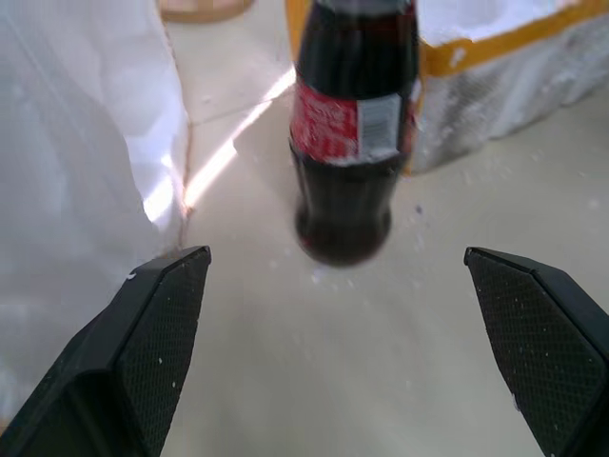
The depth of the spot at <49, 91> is 12 centimeters.
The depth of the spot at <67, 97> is 13 centimeters.
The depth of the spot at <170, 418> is 7 centimeters.
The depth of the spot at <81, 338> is 6 centimeters.
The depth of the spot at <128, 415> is 6 centimeters.
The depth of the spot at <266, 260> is 22 centimeters.
